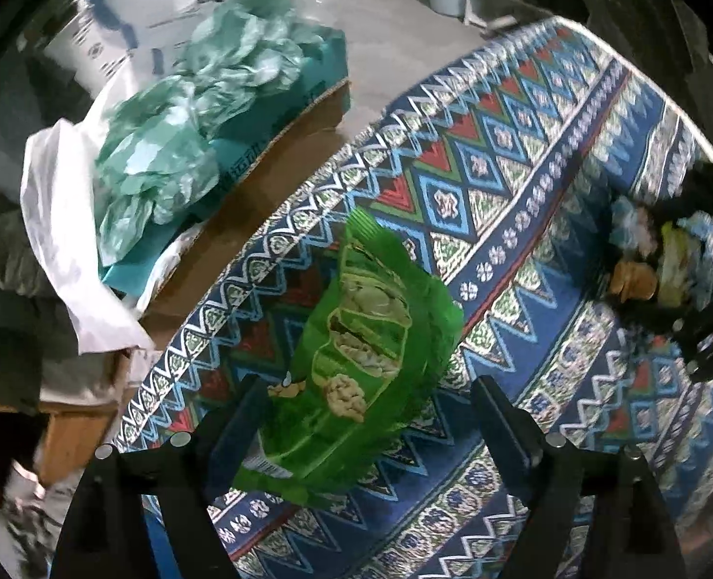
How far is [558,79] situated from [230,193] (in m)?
0.320

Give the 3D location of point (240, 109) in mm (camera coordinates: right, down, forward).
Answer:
(-90, -138, 188)

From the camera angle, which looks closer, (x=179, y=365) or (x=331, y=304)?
(x=331, y=304)

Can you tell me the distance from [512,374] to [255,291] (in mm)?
145

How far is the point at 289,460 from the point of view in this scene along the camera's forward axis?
3.71 inches

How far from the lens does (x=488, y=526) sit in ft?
0.395

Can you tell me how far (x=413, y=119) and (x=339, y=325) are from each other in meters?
0.134

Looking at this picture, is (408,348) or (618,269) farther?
(618,269)

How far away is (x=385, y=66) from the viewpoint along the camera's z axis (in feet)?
2.222

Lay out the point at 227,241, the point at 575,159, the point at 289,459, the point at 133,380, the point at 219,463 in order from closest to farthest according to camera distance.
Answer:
the point at 219,463, the point at 289,459, the point at 575,159, the point at 227,241, the point at 133,380

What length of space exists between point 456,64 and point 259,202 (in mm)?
226

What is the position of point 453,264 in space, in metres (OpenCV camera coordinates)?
(0.053, -0.014, 0.158)

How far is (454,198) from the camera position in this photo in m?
0.158

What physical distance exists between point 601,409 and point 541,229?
0.122 m

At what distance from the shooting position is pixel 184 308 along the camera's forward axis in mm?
275

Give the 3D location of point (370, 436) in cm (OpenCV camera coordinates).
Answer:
(0.5, 5.3, 9.9)

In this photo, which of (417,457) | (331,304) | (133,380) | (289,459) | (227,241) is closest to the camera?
(289,459)

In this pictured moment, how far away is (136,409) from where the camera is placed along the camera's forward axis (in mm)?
141

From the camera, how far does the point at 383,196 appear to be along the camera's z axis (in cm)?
15.5

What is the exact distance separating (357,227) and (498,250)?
9.3 cm

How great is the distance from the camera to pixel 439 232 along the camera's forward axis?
6.24 inches

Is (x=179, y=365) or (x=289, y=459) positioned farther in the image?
(x=179, y=365)

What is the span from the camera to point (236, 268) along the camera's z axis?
0.153 m
